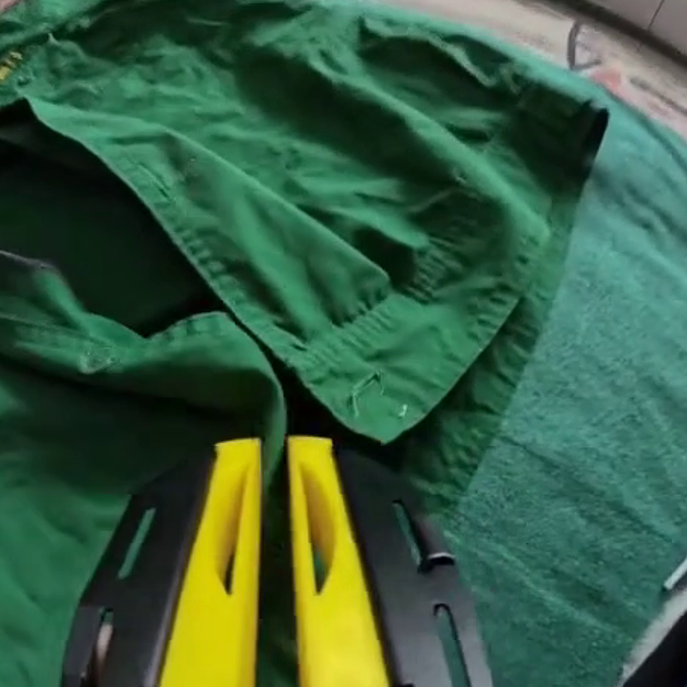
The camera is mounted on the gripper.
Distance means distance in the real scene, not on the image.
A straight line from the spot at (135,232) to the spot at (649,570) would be 41.2cm long.
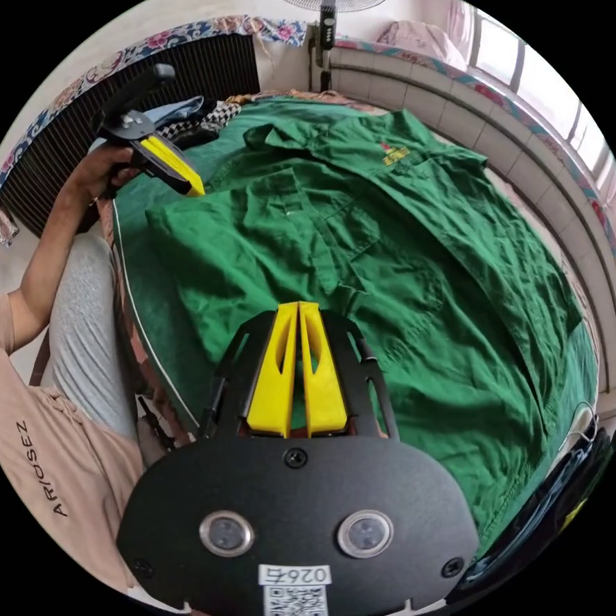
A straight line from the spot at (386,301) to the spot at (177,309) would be 29.7cm long.
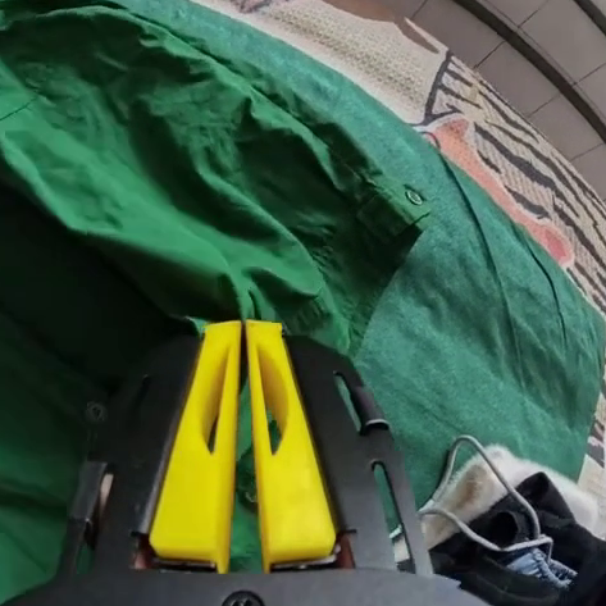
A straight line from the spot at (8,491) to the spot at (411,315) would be 47.9cm long.
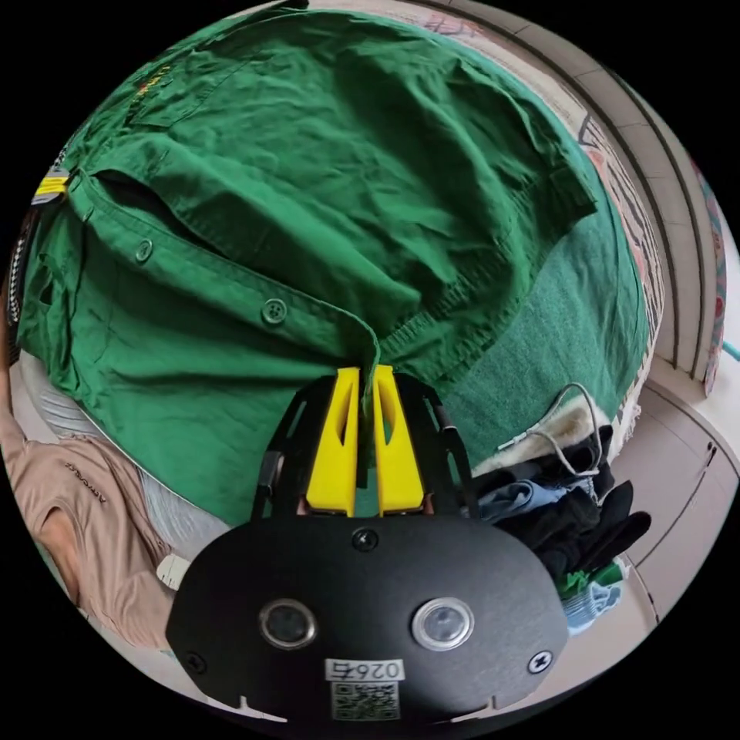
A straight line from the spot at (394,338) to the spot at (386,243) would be 8.6cm long.
